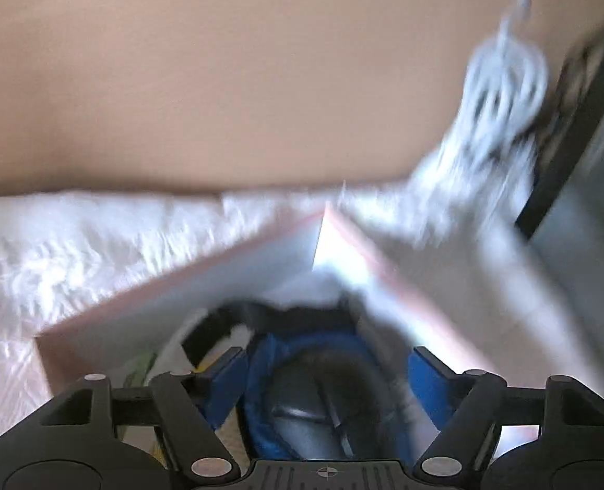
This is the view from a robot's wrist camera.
Going straight from the white fluffy cover at [12, 249] to the wooden wall panel at [221, 72] covers 16.5 centimetres.
The pink box at [200, 291] sits 22.2 centimetres from the camera.
Measured point to point, the pink box at [200, 291] and the spot at pixel [553, 334] are 23.7 centimetres apart.
Seen from the camera, the spot at pixel [115, 206] lies at a depth of 21.4 centimetres.
The spot at pixel [553, 334] lies at roughly 22.8 centimetres from the camera.
The white fluffy cover at [12, 249] has a depth from the camera of 18.8 centimetres.
